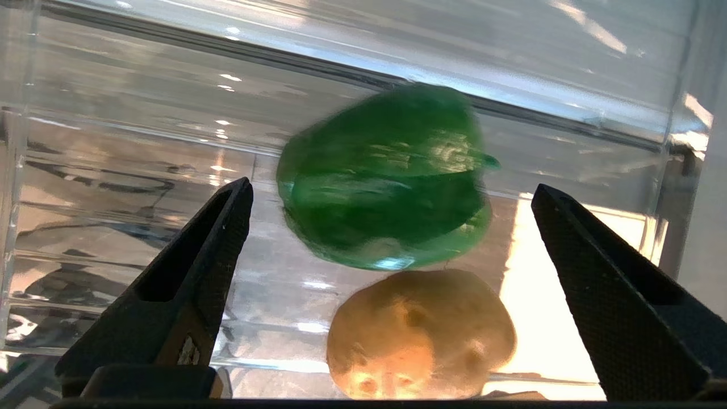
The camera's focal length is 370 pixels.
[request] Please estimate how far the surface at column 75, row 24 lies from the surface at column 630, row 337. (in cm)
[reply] 31.4 cm
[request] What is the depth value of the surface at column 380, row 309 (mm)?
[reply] 152 mm
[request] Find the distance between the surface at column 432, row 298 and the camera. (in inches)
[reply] 6.0 in
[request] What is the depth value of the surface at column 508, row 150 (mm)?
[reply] 294 mm
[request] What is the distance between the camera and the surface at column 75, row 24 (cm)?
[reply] 22.7 cm
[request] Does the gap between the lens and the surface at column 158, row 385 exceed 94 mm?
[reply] No
